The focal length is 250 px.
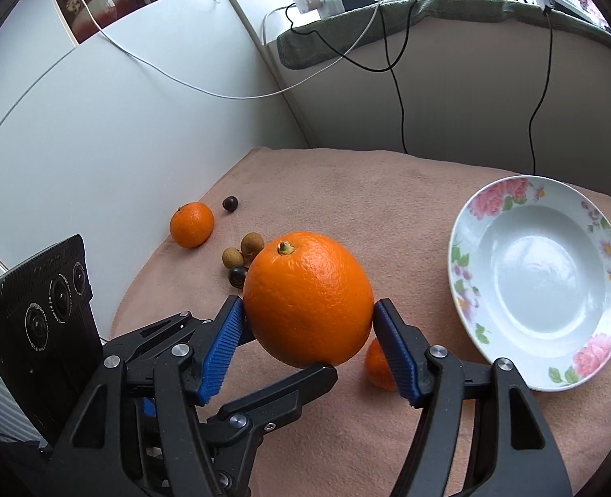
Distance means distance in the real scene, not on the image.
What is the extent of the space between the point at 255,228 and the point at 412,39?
1.184ft

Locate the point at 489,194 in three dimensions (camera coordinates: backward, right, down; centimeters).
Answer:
(-16.5, 15.6, -4.4)

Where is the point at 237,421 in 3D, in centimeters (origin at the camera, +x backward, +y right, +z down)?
(-7.4, -2.5, 6.5)

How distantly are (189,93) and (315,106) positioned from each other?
0.260 metres

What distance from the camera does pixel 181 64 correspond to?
0.299m

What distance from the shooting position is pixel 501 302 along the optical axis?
138 millimetres

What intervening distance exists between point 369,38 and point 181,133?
0.346 meters

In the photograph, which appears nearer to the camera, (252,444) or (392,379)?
(252,444)

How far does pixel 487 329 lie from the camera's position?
0.394 feet

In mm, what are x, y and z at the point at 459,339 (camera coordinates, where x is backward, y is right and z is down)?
(-144, 109, 66)

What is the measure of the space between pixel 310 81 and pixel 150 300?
0.488 metres

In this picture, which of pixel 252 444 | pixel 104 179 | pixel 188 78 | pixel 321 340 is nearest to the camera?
pixel 252 444

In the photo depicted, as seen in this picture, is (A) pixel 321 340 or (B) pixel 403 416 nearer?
(A) pixel 321 340

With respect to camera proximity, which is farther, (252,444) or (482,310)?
(482,310)

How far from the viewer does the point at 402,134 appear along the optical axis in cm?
38.5

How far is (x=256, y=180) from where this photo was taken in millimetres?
393

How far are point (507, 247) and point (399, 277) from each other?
0.100 m

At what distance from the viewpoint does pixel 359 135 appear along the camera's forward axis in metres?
0.460

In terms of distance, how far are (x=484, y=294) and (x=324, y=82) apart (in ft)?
1.458

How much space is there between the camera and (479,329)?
11.9cm

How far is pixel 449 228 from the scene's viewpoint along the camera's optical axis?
19.8cm

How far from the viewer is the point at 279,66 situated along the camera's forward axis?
0.417m

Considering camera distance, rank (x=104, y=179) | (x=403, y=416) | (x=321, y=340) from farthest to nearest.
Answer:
1. (x=104, y=179)
2. (x=403, y=416)
3. (x=321, y=340)
